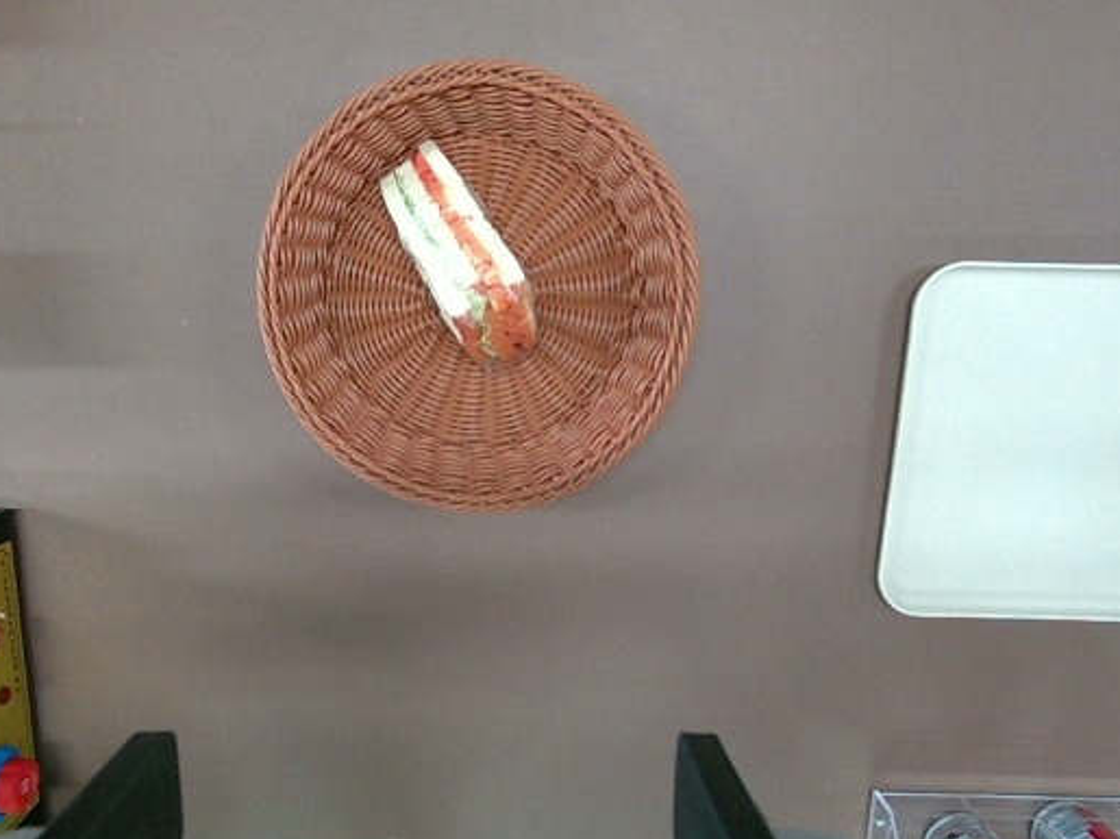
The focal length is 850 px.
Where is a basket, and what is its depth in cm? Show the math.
Position in the image: (340, 401)
Endpoints: (478, 61), (478, 509)
Apparent size = 509 − 61 = 448 px
Real size ≈ 29.0 cm
Distance from the camera = focal length × real size / apparent size = 850 × 29.0 / 448 = 55.0 cm
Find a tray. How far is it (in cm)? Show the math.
Position in the image: (1047, 444)
Endpoints: (1031, 618), (1037, 264)
Apparent size = √((1037 − 1031)² + (618 − 264)²) = 354 px
Real size ≈ 26.9 cm
Distance from the camera = focal length × real size / apparent size = 850 × 26.9 / 354 = 64.6 cm
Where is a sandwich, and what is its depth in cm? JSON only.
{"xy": [459, 255], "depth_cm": 49.6}
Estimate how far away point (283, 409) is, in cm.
63.6
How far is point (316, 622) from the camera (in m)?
0.68
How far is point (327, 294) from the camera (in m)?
0.60
